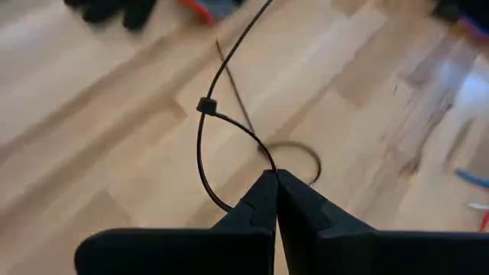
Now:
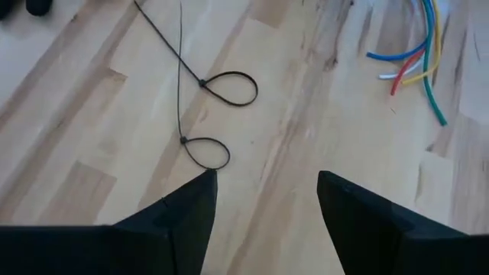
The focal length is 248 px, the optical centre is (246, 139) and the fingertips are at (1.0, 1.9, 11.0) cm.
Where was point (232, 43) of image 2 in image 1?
[305, 114]
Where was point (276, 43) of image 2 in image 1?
[354, 127]
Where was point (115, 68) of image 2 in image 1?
[180, 102]
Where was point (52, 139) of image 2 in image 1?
[89, 158]
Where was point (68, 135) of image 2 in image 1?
[106, 159]
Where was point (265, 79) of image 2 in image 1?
[333, 164]
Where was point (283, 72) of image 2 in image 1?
[354, 160]
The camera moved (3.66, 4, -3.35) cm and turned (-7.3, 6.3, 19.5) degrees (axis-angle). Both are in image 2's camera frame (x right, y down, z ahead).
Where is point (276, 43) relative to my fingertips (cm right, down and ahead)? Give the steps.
Match in image 1: (354, 127)
Lens distortion: small
With the camera's turn undone = (354, 127) rotated by (7.3, -6.3, -19.5) degrees = (310, 66)
Parallax in x = 310 - 276 = 34 px
Pixels from centre = 310 - 246 = 64 px
Depth = (focal length * move right - pixels from centre * move ahead) / parallax = (248 * 3.66 - 64 * (-3.35)) / 34 = (907.68 - (-214.4)) / 34 = 1122.08 / 34 = 33.0 cm
Right of the camera = (x - centre x) * depth / focal length = (276 - 246) * 33.0 / 248 = 4.0 cm
Down from the camera = (y - centre y) * depth / focal length = (43 - 139) * 33.0 / 248 = -12.8 cm
Offset = (right, down, depth) - fingertips = (4.0, -12.8, 33.0) - (1.0, 1.9, 11.0) = (3.0, -14.7, 22.0) cm
Between the fingers? no
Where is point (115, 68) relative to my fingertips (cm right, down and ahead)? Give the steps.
Match in image 1: (180, 102)
Lens distortion: small
With the camera's turn undone = (180, 102) rotated by (7.3, -6.3, -19.5) degrees = (134, 98)
Parallax in y = 98 - 68 = 30 px
Pixels from centre = 98 - 139 = -41 px
Depth = (focal length * move down - pixels from centre * move ahead) / parallax = (248 * 4 - (-41) * (-3.35)) / 30 = (992 - 137.35) / 30 = 854.65 / 30 = 28.5 cm
Right of the camera: about -15.2 cm
Down from the camera: about -8.3 cm
Offset = (right, down, depth) - fingertips = (-15.2, -8.3, 28.5) - (1.0, 1.9, 11.0) = (-16.2, -10.2, 17.5) cm
Between the fingers? no
